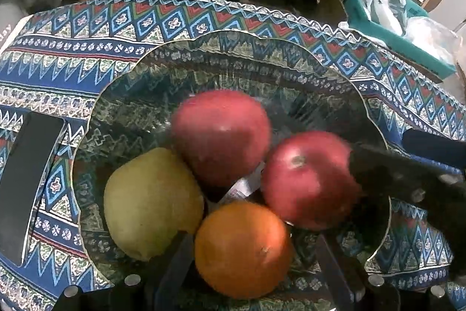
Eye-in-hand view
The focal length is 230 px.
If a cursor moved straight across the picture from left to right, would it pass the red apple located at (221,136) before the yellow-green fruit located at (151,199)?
no

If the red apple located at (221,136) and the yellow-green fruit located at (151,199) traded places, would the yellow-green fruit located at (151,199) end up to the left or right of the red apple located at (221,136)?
right

